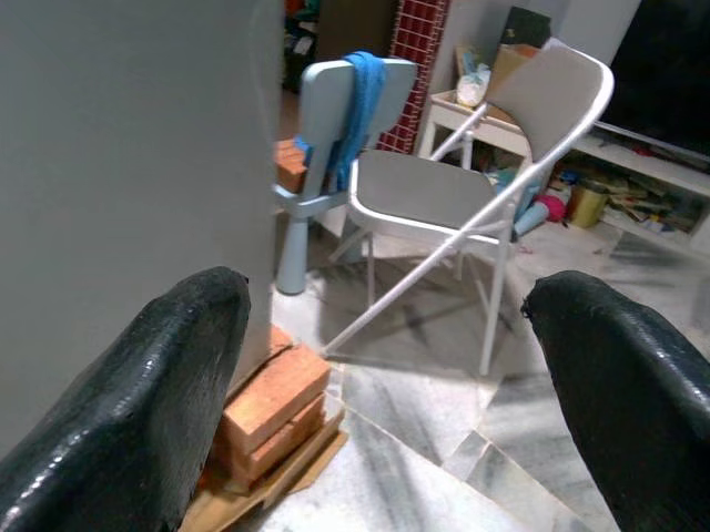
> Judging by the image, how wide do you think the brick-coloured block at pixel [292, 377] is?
100 millimeters
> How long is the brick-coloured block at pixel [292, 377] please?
close to 222 millimeters
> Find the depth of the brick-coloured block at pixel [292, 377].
832 millimeters, roughly.
